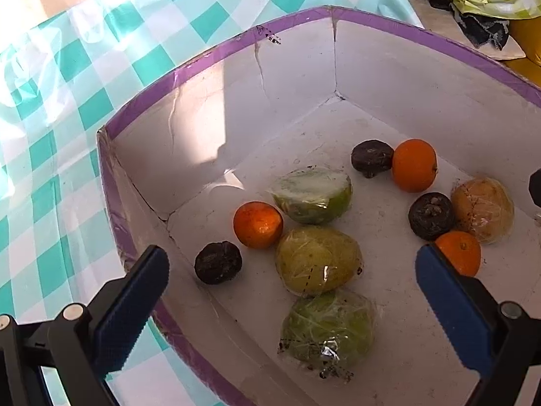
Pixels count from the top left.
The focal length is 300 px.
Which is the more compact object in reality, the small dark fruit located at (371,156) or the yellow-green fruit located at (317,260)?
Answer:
small dark fruit
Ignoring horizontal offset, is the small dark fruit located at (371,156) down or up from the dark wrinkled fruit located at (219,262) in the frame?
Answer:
up
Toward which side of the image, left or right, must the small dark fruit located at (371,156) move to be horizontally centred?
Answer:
left
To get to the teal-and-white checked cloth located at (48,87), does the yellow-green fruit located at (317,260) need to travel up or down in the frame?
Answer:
up
